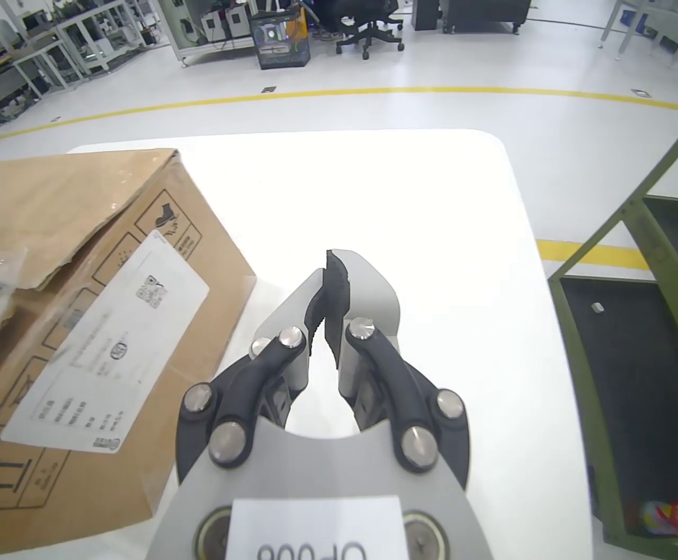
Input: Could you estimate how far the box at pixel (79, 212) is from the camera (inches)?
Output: 5.8 in.
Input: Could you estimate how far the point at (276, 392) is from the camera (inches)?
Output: 3.0 in.
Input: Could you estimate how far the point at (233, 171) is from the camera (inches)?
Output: 17.3 in.
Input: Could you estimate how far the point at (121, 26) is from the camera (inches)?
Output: 131.6 in.
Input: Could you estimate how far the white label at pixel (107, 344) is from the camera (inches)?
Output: 5.7 in.
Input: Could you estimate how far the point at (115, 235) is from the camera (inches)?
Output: 5.7 in.
